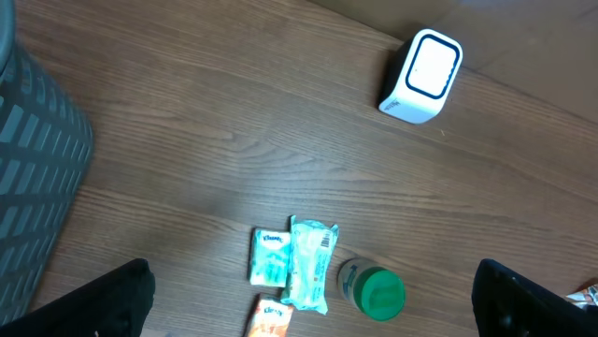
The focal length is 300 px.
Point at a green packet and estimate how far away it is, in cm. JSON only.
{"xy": [271, 244], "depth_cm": 41.9}
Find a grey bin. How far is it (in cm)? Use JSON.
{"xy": [47, 135], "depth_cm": 26.2}
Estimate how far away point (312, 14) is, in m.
0.50
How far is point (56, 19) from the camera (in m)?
0.40
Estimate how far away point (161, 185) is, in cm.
41.7
